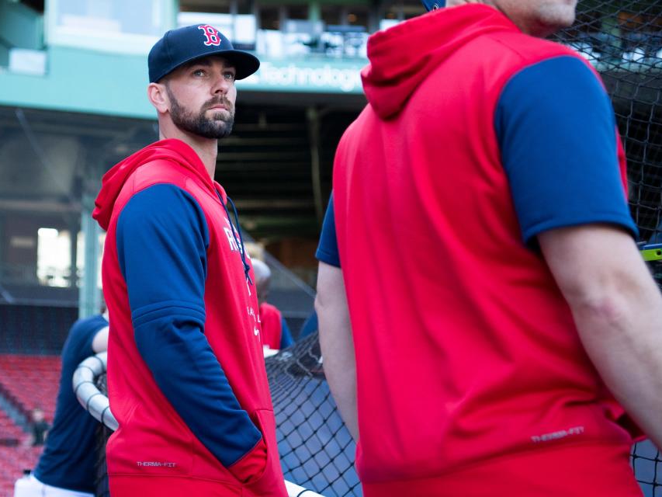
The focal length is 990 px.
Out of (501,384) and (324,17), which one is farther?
(324,17)

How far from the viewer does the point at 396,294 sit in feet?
4.83

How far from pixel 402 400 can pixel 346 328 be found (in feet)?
1.01

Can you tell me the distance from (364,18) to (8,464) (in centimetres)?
1810

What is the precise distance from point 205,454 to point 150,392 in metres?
0.21

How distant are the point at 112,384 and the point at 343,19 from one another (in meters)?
27.0

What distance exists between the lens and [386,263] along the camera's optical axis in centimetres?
150

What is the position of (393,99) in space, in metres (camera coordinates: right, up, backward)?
(0.10, 0.22, -1.50)

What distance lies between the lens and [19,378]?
1817 cm

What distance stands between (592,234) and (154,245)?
4.23 ft

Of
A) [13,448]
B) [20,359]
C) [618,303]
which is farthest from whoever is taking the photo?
[20,359]

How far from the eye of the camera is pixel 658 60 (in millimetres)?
3590

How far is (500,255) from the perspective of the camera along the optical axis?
1.35 meters

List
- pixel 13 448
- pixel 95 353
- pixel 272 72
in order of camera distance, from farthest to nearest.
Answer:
pixel 272 72 > pixel 13 448 > pixel 95 353

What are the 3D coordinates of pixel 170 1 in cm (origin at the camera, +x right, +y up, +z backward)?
(-351, 539, -2161)

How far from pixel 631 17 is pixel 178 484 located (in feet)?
8.59

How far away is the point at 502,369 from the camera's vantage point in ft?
4.32

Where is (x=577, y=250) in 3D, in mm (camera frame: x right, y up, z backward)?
(310, -2, -1254)

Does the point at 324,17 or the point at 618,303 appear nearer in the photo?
the point at 618,303

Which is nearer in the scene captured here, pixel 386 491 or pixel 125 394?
pixel 386 491

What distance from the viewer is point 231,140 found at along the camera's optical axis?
29.0 meters

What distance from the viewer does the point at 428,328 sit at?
1399mm

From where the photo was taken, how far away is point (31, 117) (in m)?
19.0
